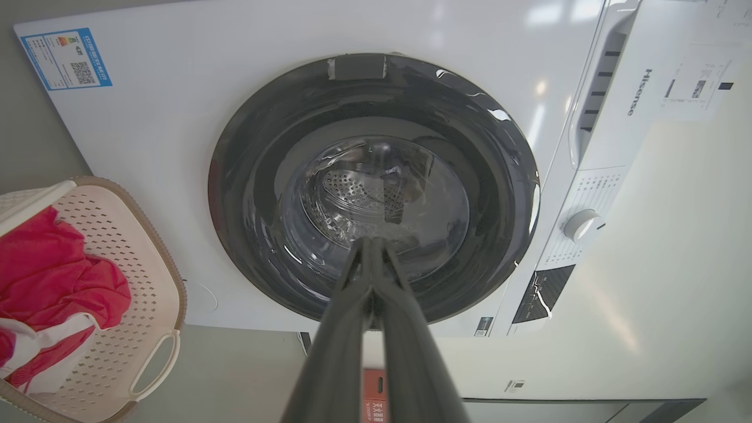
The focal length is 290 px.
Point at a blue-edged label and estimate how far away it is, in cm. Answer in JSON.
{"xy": [63, 53], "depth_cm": 33.2}
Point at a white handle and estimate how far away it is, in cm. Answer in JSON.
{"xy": [137, 395], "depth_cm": 41.7}
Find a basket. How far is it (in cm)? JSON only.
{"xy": [95, 397], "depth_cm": 39.7}
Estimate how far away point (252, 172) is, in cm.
44.0
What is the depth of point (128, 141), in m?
0.407
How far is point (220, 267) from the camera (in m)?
0.569
